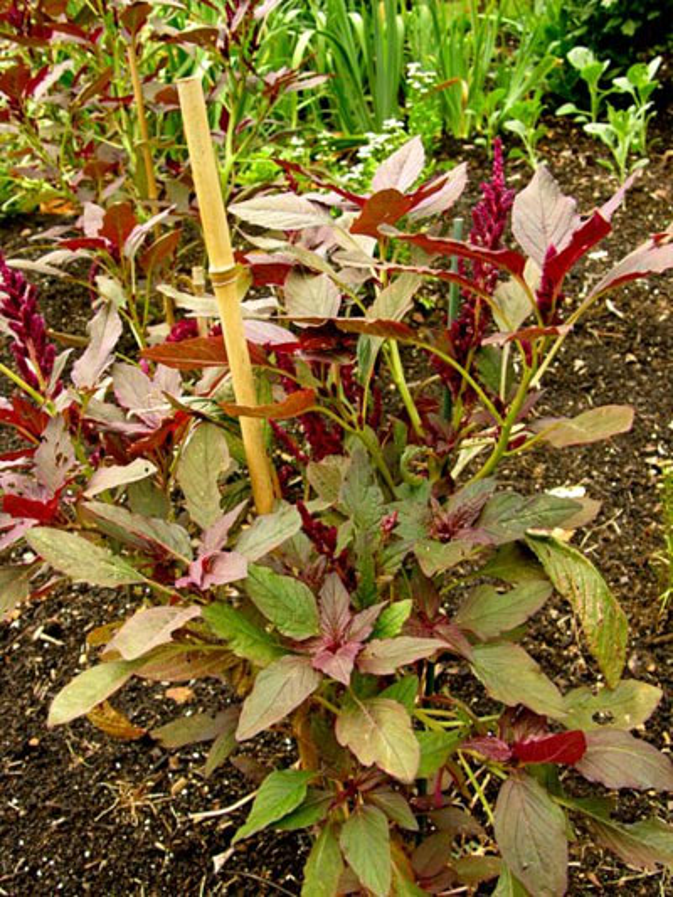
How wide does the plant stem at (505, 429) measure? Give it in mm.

I'd say 9 millimetres.

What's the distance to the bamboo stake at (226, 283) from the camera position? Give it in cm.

I'd estimate 137 centimetres.

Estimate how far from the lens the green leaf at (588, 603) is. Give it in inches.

I'd say 56 inches.

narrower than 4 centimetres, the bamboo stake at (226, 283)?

Yes.

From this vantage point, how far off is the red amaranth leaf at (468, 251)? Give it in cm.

Maybe 127 centimetres.

